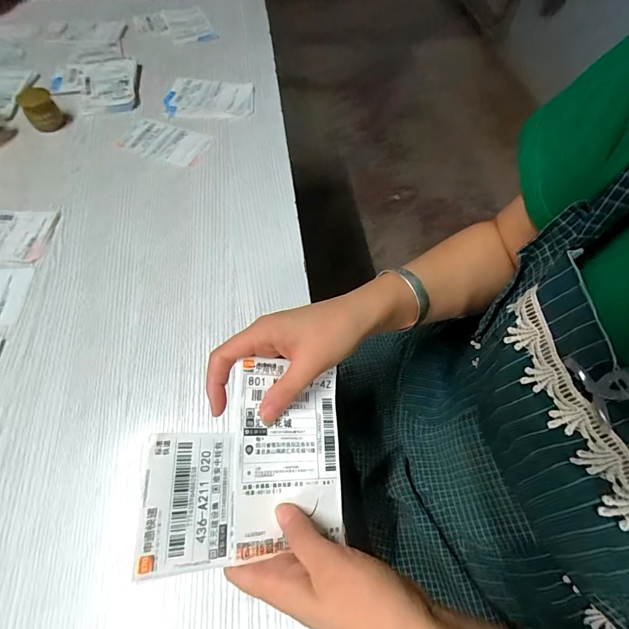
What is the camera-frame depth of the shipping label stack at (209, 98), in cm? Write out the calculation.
Edge pixels: (164, 97), (254, 100)
True size parallel to the image plane ≈ 14.5 cm
Size in the image = √((254 − 164)² + (100 − 97)²) = 90 px
Focal length ≈ 380 px
Depth = focal length × true size / size in the image = 380 × 14.5 / 90 = 61.2 cm
